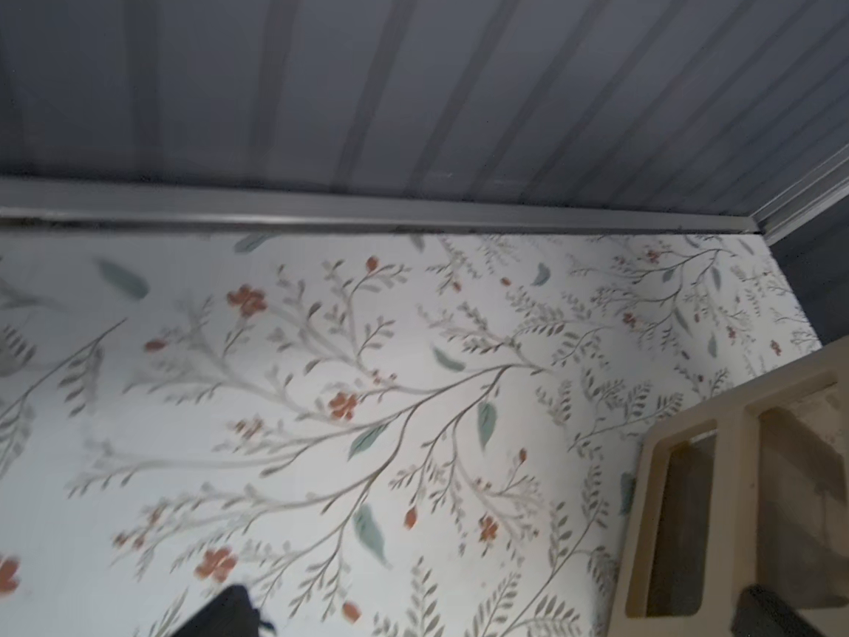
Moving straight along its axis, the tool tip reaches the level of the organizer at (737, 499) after 13.6 centimetres.
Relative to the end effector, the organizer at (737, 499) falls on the right.
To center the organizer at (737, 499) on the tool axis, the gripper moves 13.0 centimetres right and 10.9 centimetres down.
